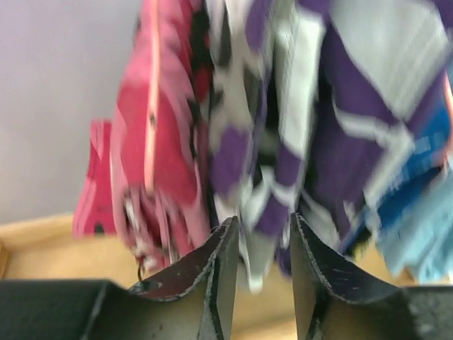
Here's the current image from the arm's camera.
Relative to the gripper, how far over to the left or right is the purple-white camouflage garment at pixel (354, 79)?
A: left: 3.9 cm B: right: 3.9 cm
B
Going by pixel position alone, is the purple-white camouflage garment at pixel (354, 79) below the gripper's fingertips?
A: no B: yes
A
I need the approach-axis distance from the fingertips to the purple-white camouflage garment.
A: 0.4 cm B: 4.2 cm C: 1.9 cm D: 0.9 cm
B
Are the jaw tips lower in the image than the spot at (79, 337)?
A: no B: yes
A
